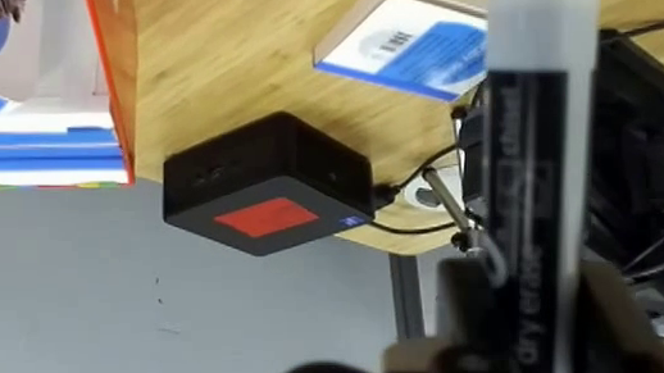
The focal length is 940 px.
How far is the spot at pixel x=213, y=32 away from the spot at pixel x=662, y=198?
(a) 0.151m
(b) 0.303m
b
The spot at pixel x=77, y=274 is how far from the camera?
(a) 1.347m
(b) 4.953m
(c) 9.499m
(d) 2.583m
a
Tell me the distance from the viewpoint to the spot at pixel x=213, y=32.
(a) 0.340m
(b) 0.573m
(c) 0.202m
b
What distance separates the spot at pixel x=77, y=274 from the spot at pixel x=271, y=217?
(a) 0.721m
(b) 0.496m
a
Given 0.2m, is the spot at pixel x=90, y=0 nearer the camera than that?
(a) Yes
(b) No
b
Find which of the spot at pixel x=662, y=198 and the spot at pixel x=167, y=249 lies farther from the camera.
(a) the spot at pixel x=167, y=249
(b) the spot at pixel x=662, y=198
a
